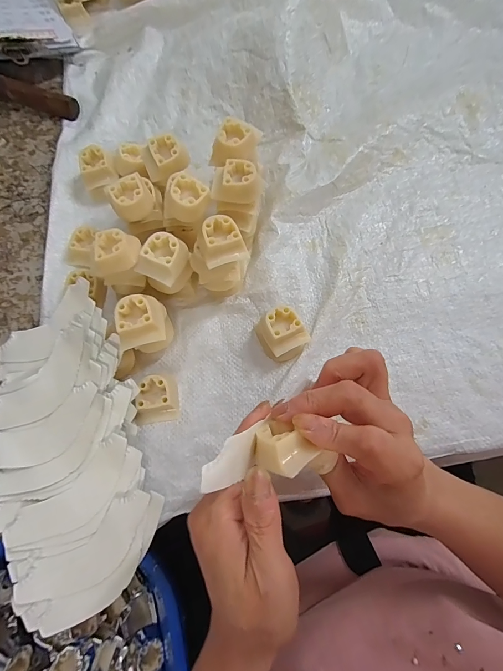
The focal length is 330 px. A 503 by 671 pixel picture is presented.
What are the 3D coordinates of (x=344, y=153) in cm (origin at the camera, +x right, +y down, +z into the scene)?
(10.7, -21.0, 38.6)

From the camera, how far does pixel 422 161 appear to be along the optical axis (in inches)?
15.90

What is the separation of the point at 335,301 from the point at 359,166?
0.17 m

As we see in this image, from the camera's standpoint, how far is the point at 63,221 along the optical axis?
14.33 inches

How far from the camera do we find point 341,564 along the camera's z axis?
337 millimetres

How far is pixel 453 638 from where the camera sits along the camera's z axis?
21.8 cm

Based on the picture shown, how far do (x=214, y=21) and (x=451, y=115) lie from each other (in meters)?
0.32

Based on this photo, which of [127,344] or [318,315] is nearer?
[127,344]

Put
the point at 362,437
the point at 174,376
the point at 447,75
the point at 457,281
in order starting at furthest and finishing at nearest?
the point at 447,75, the point at 457,281, the point at 174,376, the point at 362,437

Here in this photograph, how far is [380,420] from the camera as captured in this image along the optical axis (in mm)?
191

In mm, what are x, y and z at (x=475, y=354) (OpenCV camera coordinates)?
(221, 18, 329)

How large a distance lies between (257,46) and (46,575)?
56.9 centimetres

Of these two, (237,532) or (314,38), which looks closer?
(237,532)

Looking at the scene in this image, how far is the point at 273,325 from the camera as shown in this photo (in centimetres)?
31.1

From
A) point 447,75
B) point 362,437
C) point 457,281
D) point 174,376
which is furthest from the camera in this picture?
point 447,75

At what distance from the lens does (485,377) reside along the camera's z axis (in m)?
0.32

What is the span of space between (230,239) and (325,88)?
0.30 metres

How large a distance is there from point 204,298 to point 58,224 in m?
0.18

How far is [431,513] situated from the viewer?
0.22m

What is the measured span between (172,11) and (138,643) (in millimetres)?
755

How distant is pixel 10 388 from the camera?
29.2 centimetres

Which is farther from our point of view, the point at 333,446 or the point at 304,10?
the point at 304,10

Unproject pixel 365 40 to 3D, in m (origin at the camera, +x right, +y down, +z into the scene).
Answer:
(0.159, -0.410, 0.465)
